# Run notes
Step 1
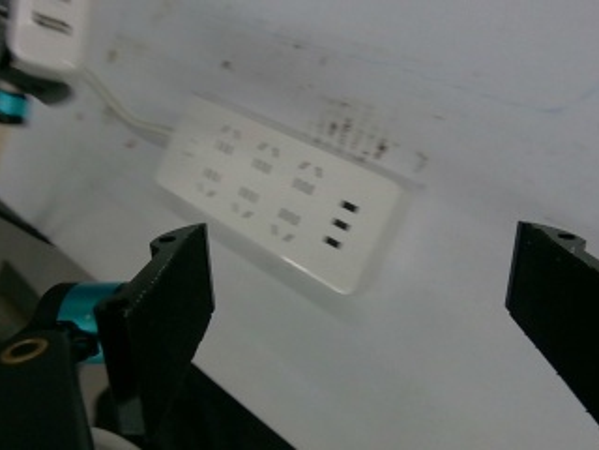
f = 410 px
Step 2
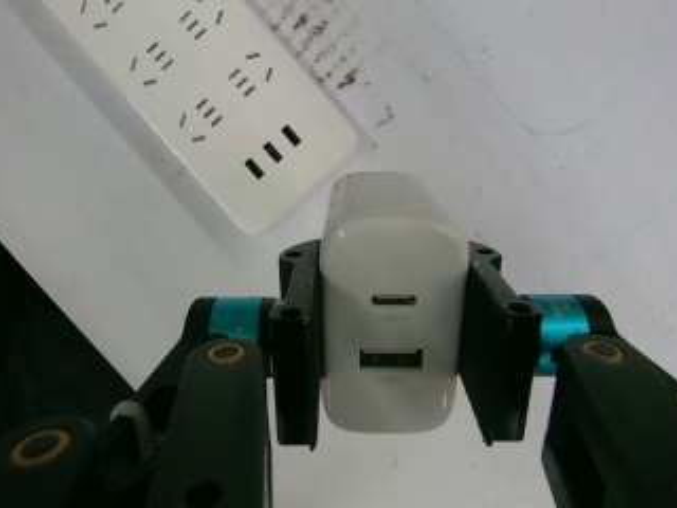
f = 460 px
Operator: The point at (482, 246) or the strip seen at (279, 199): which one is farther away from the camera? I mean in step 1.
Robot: strip seen at (279, 199)
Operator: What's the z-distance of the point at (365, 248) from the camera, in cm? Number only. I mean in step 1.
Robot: 27.6
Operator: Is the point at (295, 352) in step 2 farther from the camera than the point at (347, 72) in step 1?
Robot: No
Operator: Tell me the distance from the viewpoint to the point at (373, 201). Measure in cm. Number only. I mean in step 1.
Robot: 27.7
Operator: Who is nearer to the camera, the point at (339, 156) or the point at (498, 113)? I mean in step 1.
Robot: point at (498, 113)
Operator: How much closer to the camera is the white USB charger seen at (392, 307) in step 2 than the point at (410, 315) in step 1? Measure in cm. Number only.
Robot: 18.9
